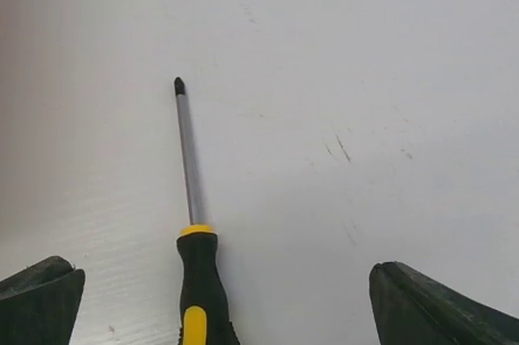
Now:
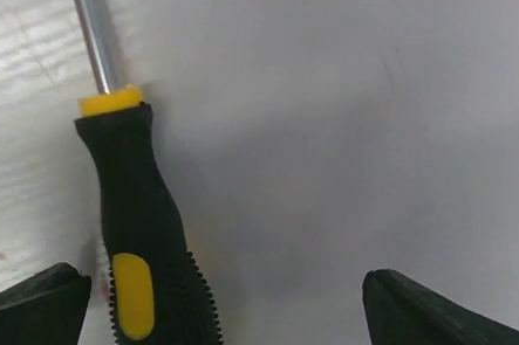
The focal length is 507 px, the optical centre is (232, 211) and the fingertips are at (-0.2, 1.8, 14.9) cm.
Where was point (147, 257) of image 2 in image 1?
[204, 307]
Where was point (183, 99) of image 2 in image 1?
[238, 245]
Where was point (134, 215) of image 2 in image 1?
[201, 286]
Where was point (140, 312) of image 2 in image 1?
[196, 340]
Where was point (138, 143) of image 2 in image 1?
[210, 251]
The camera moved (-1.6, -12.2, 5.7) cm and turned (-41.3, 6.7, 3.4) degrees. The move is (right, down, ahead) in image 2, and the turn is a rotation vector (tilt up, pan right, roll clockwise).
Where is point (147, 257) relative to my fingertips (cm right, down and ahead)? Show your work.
Match in image 1: (204, 307)
Lens distortion: small
Without the rotation = (204, 307) rotated by (41.3, -6.7, -3.4) degrees = (127, -86)
Parallax in y = -86 - 257 = -343 px
Pixels from centre = -86 - 211 = -297 px
Depth = (focal length * move down - pixels from centre * move ahead) / parallax = (507 * (-12.2) - (-297) * 5.7) / (-343) = (-6185.4 - (-1692.9)) / (-343) = -4492.5 / (-343) = 13.1 cm
Right of the camera = (x - centre x) * depth / focal length = (147 - 232) * 13.1 / 507 = -2.2 cm
Down from the camera = (y - centre y) * depth / focal length = (257 - 211) * 13.1 / 507 = 1.2 cm
From the fingertips = (right, down, depth) - fingertips = (-2.2, 1.2, 13.1) - (-0.2, 1.8, 14.9) = (-2.0, -0.6, -1.8) cm
Between the fingers? maybe
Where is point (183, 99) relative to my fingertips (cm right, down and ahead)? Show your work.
Match in image 1: (238, 245)
Lens distortion: small
Without the rotation = (238, 245) rotated by (41.3, -6.7, -3.4) degrees = (159, -177)
Parallax in y = -177 - 99 = -276 px
Pixels from centre = -177 - 211 = -388 px
Depth = (focal length * move down - pixels from centre * move ahead) / parallax = (507 * (-12.2) - (-388) * 5.7) / (-276) = (-6185.4 - (-2211.6)) / (-276) = -3973.8 / (-276) = 14.4 cm
Right of the camera = (x - centre x) * depth / focal length = (183 - 232) * 14.4 / 507 = -1.4 cm
Down from the camera = (y - centre y) * depth / focal length = (99 - 211) * 14.4 / 507 = -3.2 cm
From the fingertips = (right, down, depth) - fingertips = (-1.4, -3.2, 14.4) - (-0.2, 1.8, 14.9) = (-1.2, -5.0, -0.5) cm
Between the fingers? no
